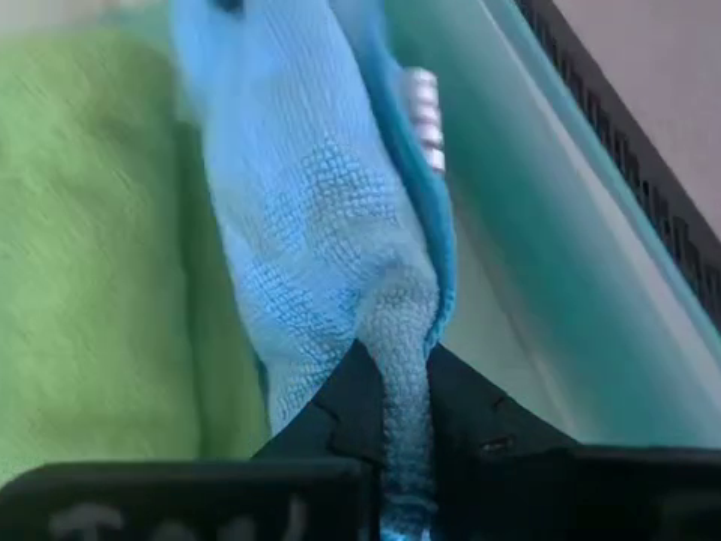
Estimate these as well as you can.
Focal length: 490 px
Give me the range from the camera to the surface at (645,480). A rough figure will do.
=> Roughly 4 cm
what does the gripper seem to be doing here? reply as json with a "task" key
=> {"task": "moving a towel into or out of a container"}
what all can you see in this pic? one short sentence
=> there are two cloths, a plastic container, a shiny ribbed object, a dark ridged strip and a black gripper.
What's the distance from my viewpoint to the surface at (84,454)? A rough figure will do.
=> Roughly 11 cm
Let me know the depth of the blue towel at (323,211). A rough figure will do.
=> Roughly 11 cm
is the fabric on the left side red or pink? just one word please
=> green
